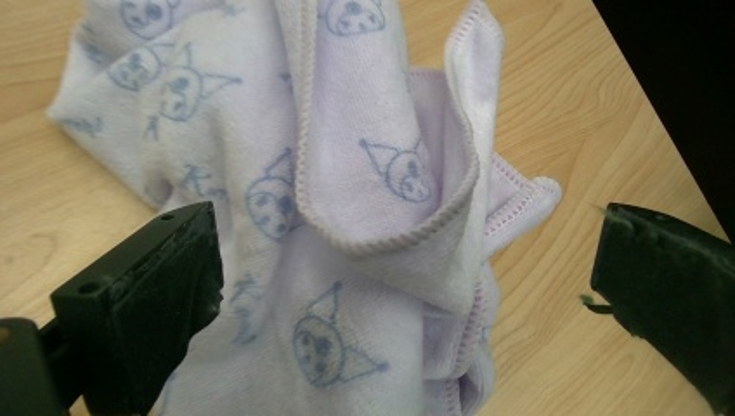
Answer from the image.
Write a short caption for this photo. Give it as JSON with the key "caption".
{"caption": "A crumpled cloth with cartoon faces lies between the jaws of a gripper"}
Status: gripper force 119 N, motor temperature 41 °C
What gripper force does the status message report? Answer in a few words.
119 N
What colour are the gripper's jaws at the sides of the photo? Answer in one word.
Black
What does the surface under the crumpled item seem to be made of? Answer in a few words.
Wood or wood-effect laminate
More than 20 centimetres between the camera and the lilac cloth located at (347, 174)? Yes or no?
no
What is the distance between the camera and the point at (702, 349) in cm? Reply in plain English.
Around 6.6 centimetres.
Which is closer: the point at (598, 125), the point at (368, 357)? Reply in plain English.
The point at (368, 357), it seems.
